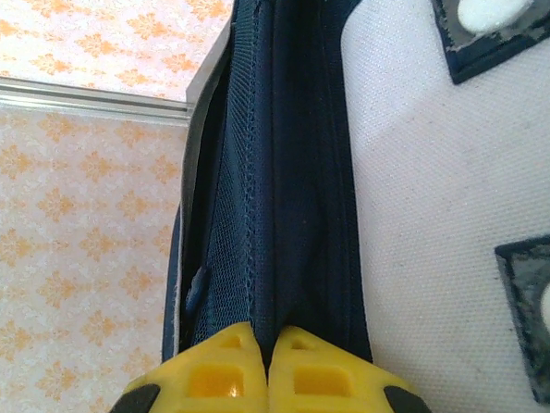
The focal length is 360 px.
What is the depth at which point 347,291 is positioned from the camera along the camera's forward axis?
0.107m

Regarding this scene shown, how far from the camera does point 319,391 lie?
7.2 cm

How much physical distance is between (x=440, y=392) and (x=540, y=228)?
4.3cm

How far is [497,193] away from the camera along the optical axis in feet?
0.269

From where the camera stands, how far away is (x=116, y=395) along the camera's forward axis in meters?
0.601

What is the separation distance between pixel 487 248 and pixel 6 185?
69.7 cm

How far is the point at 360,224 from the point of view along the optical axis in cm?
11.4

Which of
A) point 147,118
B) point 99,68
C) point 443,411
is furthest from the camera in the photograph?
point 147,118

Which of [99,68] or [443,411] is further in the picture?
[99,68]

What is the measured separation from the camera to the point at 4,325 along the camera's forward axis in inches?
21.48

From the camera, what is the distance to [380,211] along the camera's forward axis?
10.8 cm

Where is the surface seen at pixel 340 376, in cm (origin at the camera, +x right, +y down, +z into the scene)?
(1.3, 3.3, 7.0)

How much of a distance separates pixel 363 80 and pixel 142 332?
0.639 metres

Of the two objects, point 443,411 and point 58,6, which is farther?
point 58,6

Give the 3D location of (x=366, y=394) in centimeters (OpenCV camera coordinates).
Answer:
(1.6, 3.2, 6.1)

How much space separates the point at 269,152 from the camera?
10.4 cm

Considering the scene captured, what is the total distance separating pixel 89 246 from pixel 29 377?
8.49 inches

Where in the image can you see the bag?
(286,175)
